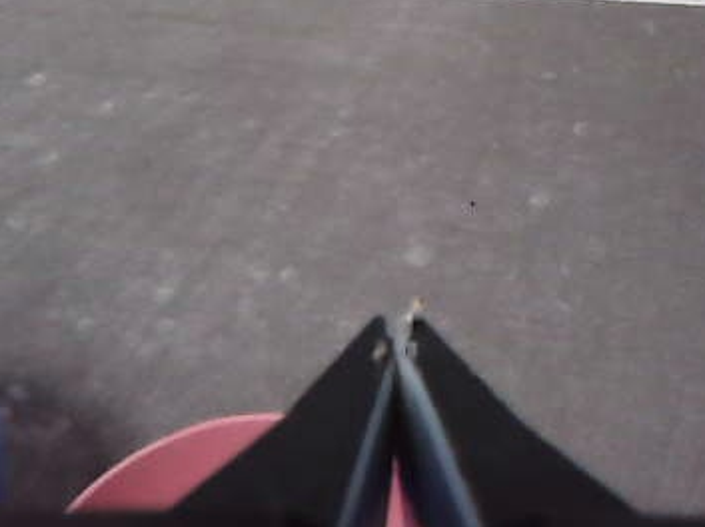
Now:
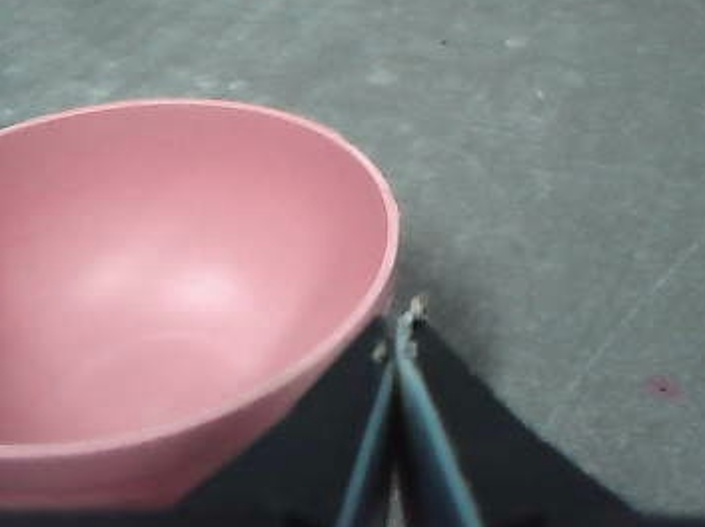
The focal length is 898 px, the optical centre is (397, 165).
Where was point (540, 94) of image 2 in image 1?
[565, 272]
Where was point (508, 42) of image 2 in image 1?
[532, 200]
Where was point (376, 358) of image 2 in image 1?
on the gripper
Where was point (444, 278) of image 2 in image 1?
hidden
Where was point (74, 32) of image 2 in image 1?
[131, 210]
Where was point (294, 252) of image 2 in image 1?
out of view
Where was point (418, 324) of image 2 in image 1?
on the gripper
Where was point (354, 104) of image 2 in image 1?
[396, 295]
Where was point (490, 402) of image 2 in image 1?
on the gripper
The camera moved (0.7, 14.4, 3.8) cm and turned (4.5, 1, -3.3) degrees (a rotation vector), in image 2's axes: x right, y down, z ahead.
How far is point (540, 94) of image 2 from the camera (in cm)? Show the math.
Same point in image 1: (565, 272)
Lens distortion: small
With the camera's turn undone = (565, 272) rotated by (-4.5, -1, 3.3) degrees = (542, 353)
Disparity in y = 353 − 94 = 259 px
Pixels from centre = 353 − 165 = 188 px
Depth = (focal length × move down − pixels from centre × move ahead) ÷ disparity = (898 × 14.4 − 188 × 3.8) ÷ 259 = (12931.2 − 714.4) ÷ 259 = 12216.8 ÷ 259 = 47.2 cm
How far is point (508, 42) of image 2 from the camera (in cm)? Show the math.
Same point in image 1: (532, 200)
Lens distortion: small
With the camera's turn undone = (532, 200) rotated by (-4.5, -1, 3.3) degrees = (513, 278)
Disparity in y = 278 − 42 = 236 px
Pixels from centre = 278 − 165 = 113 px
Depth = (focal length × move down − pixels from centre × move ahead) ÷ disparity = (898 × 14.4 − 113 × 3.8) ÷ 236 = (12931.2 − 429.4) ÷ 236 = 12501.8 ÷ 236 = 53.0 cm
